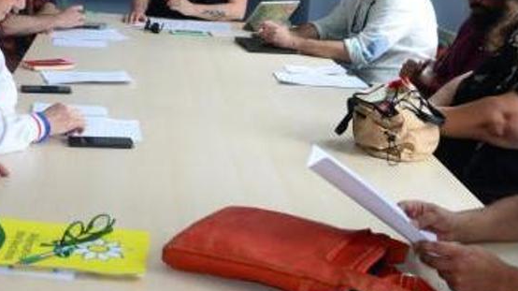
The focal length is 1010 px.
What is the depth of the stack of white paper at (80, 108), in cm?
278.3
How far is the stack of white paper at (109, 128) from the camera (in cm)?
256.4
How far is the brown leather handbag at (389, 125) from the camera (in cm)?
240.6
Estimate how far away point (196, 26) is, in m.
4.711
